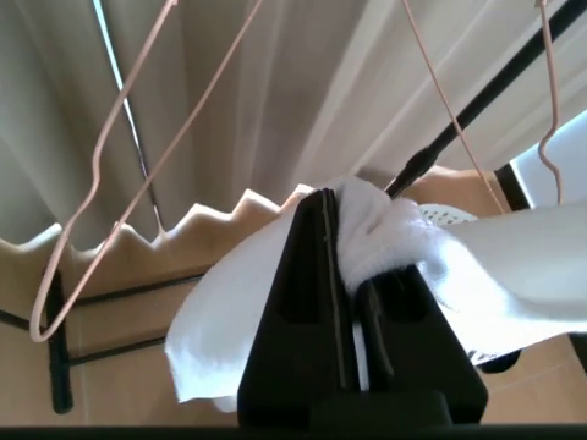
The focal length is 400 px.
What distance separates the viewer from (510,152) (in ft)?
5.123

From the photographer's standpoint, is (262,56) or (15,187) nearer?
(262,56)

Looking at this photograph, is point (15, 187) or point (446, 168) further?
point (446, 168)

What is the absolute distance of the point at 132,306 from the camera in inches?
48.34

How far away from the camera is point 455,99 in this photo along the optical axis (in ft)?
3.385

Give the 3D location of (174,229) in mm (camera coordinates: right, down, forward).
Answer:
(-399, 30, 1354)

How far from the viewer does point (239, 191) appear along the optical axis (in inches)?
49.06

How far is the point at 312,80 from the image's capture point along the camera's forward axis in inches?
32.05

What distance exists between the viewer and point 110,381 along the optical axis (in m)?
1.136

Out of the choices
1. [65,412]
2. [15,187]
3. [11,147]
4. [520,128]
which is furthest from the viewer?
[520,128]

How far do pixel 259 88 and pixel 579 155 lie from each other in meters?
1.221

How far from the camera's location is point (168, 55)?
2.210 feet

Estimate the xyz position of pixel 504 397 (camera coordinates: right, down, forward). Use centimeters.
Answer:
(74.0, 62.5, 137.1)

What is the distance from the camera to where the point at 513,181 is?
1675 millimetres

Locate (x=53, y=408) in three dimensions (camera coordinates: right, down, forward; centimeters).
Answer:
(-64.3, 50.6, 108.2)

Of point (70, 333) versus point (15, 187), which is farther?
point (70, 333)

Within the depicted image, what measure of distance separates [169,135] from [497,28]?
0.721 m

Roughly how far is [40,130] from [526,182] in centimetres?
167.2

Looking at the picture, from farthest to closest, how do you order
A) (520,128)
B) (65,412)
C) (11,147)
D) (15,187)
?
1. (520,128)
2. (65,412)
3. (15,187)
4. (11,147)

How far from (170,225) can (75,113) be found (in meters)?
0.603

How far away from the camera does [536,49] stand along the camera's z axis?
39.1 centimetres

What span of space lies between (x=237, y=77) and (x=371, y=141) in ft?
1.670

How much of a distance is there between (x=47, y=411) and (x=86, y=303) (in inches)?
11.51
